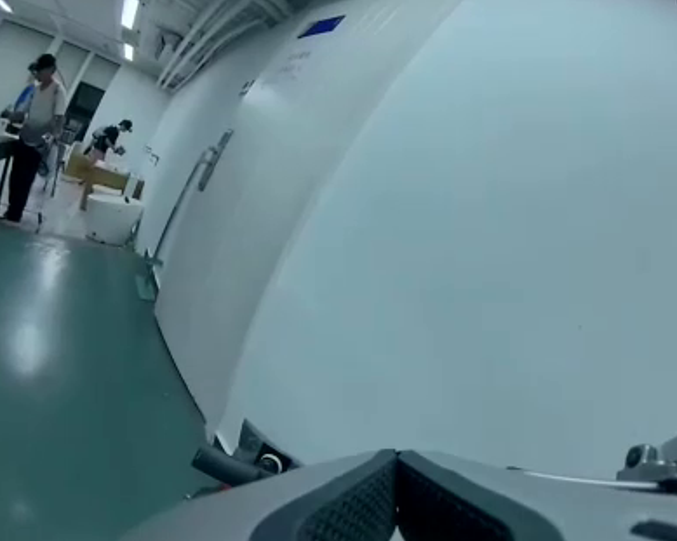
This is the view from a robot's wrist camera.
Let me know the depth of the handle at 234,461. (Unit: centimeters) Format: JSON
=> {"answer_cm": 38.5}
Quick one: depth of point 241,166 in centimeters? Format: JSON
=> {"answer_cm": 116.0}
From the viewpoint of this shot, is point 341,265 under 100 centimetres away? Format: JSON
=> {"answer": true}
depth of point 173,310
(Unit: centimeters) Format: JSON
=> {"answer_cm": 133.8}
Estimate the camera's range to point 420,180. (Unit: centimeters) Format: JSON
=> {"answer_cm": 57.4}
